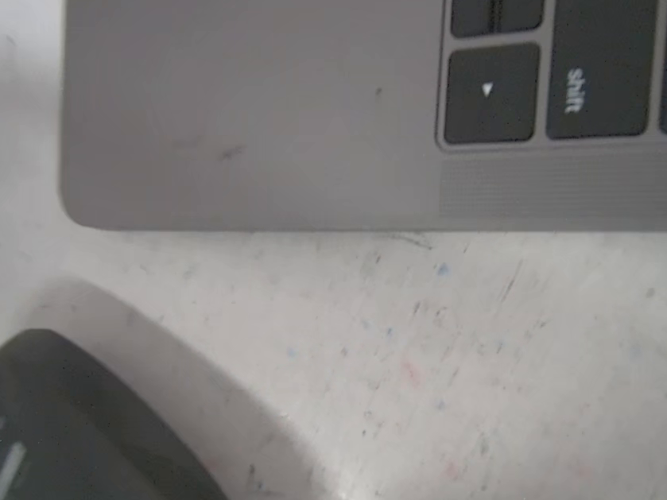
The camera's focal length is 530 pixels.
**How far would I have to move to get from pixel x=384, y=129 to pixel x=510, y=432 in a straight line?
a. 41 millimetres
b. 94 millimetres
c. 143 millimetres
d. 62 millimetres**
d. 62 millimetres

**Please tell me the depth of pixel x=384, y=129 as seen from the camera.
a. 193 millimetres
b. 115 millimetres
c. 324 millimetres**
b. 115 millimetres

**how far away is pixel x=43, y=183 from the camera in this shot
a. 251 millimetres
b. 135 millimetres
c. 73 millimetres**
b. 135 millimetres

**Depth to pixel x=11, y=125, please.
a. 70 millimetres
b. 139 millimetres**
b. 139 millimetres

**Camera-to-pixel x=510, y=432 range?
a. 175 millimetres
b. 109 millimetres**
b. 109 millimetres

